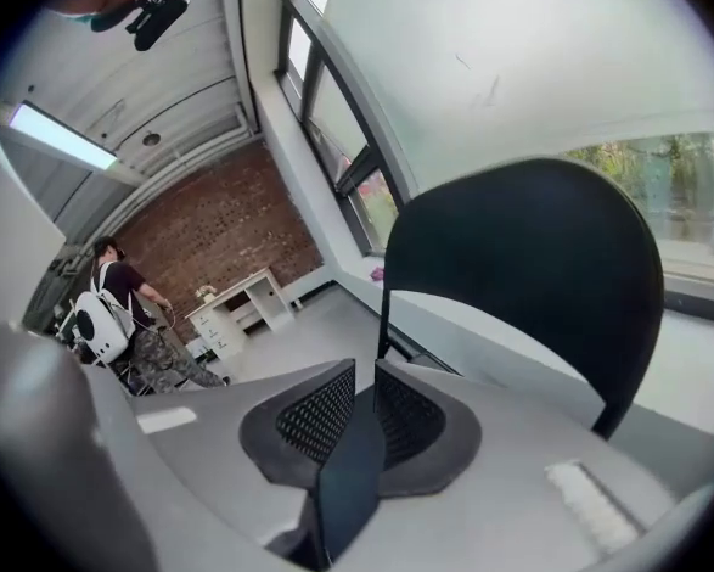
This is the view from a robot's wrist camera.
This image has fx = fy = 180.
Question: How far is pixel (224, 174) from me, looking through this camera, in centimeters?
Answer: Approx. 193.4cm

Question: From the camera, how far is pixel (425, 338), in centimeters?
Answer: Approx. 77.9cm

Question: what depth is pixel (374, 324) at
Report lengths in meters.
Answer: Approx. 1.392m

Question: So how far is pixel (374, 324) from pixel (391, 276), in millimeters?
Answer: Approx. 1041mm

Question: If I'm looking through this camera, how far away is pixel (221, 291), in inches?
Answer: Approx. 89.5in

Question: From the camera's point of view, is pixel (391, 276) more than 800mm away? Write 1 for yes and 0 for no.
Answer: 0

